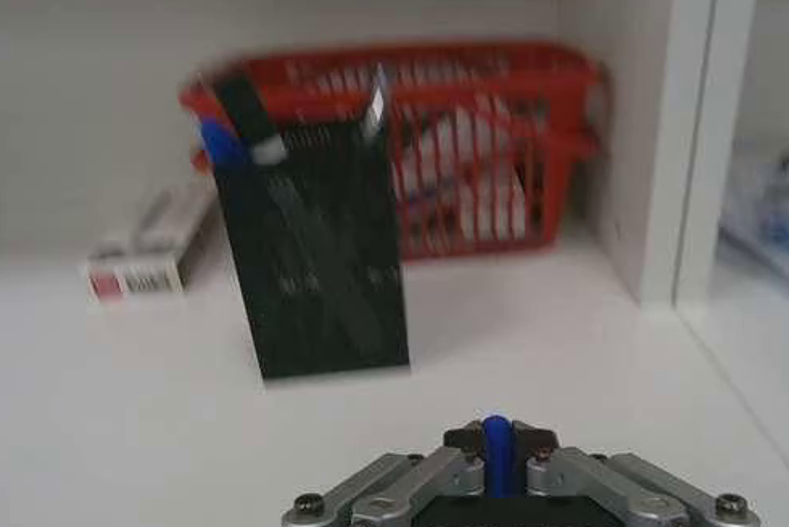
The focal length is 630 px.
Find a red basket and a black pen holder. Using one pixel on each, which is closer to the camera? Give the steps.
Red basket: pixel (490, 147), depth ≈ 36.7 cm
Black pen holder: pixel (311, 245), depth ≈ 27.1 cm
Comparison: 27.1 < 36.7
Closer to the camera: black pen holder
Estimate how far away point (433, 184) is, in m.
0.379
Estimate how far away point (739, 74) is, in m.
0.294
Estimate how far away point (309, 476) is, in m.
0.251
